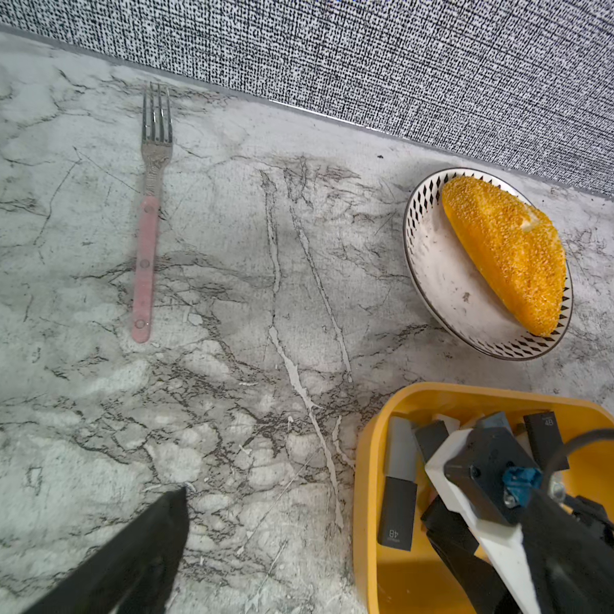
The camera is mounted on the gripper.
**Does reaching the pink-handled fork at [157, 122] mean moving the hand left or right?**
left

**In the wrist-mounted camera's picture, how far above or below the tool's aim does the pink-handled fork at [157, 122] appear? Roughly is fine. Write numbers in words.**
nine centimetres up

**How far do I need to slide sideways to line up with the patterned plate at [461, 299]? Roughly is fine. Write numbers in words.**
twelve centimetres right

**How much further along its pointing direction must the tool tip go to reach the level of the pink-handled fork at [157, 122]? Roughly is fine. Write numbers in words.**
twenty-nine centimetres

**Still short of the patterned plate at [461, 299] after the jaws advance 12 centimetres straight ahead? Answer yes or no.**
yes

